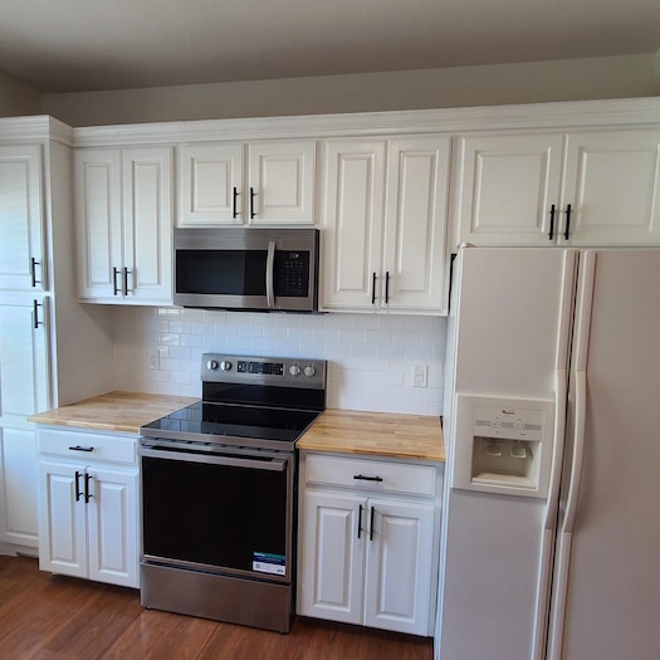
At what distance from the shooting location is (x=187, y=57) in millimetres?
2301

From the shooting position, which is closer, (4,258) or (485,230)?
(485,230)

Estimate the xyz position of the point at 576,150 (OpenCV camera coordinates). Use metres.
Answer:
(1.09, -0.79, 1.94)

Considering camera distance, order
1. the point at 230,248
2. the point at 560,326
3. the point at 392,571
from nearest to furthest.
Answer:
the point at 560,326
the point at 392,571
the point at 230,248

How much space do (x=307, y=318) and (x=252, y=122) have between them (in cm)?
105

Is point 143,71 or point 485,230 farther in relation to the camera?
point 143,71

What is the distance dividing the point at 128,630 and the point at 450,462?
1.68 m

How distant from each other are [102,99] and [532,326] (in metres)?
2.79

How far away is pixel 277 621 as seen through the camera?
1.99m

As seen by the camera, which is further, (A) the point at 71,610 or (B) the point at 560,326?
(A) the point at 71,610

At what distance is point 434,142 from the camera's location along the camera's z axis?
2048 mm

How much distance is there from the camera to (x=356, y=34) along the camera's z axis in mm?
2040

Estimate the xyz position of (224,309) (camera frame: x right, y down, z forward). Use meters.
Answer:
(-0.57, -0.11, 2.42)

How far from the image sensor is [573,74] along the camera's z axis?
7.23ft

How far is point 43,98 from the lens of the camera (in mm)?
2811

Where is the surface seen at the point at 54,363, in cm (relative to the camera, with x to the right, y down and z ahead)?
(-148, 18, 239)

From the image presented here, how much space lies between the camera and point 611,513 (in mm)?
1529

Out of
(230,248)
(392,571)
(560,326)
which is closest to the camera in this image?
(560,326)

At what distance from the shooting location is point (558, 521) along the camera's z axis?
5.13 feet

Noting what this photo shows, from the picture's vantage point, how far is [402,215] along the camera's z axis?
6.91ft

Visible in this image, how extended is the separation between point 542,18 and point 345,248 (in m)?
1.27

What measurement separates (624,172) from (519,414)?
1207 mm

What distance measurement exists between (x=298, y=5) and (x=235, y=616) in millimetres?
2703
